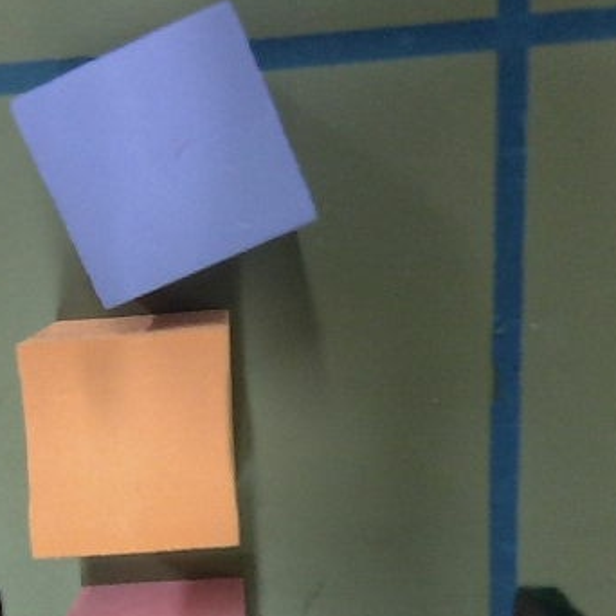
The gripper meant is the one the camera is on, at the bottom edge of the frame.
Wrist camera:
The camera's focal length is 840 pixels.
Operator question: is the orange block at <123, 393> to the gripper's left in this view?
yes
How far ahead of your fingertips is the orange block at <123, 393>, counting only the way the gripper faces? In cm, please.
7.4 cm
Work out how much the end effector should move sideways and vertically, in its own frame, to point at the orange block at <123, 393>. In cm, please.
left 3.3 cm, up 2.4 cm
